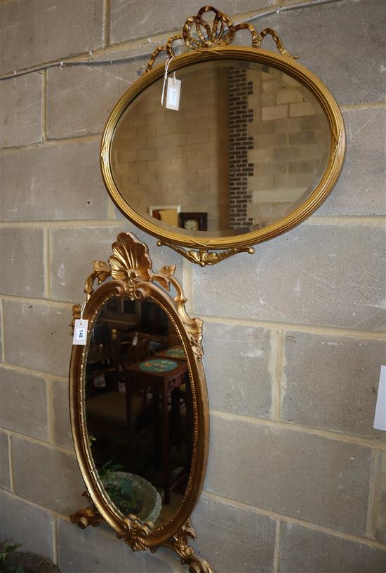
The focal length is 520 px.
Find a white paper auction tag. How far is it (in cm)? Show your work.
Pixel: (173, 93)
Edge pixels: (172, 109), (174, 76)
Span in pixels = √((174 - 172)² + (109 - 76)²) = 33 px
Real span ≈ 7.4 cm
Distance from the camera = focal length · real span / span in pixels = 520 · 7.4 / 33 = 116.6 cm
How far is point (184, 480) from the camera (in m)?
1.269
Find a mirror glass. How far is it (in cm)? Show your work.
Pixel: (139, 409)
Edge pixels: (126, 299), (156, 527)
Span in pixels = √((156 - 126)² + (527 - 299)²) = 230 px
Real span ≈ 57.0 cm
Distance from the camera = focal length · real span / span in pixels = 520 · 57.0 / 230 = 128.9 cm
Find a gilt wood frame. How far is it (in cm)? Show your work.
Pixel: (227, 53)
Edge pixels: (210, 263), (239, 25)
Span in pixels = √((239 - 210)² + (263 - 25)²) = 240 px
Real span ≈ 51.4 cm
Distance from the camera = focal length · real span / span in pixels = 520 · 51.4 / 240 = 111.4 cm
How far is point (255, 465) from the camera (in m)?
1.223
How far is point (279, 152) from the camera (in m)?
1.075
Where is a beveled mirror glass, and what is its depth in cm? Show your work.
Pixel: (223, 145)
Edge pixels: (114, 198), (330, 95)
Span in pixels = √((330 - 114)² + (198 - 95)²) = 239 px
Real span ≈ 51.9 cm
Distance from the camera = focal length · real span / span in pixels = 520 · 51.9 / 239 = 112.9 cm
